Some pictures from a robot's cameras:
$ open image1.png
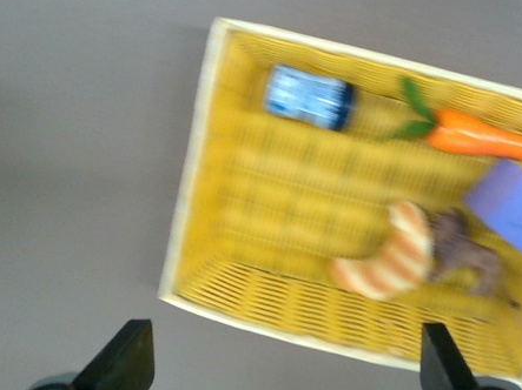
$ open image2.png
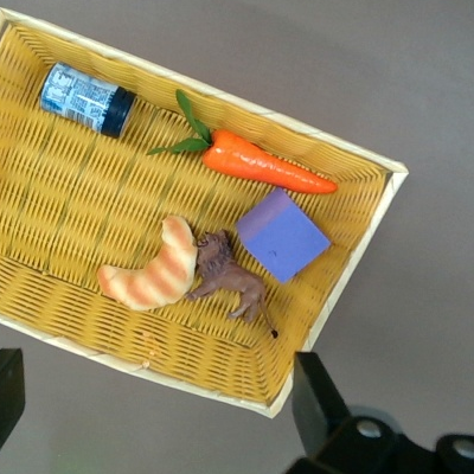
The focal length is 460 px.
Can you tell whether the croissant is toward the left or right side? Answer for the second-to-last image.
right
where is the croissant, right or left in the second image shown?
left
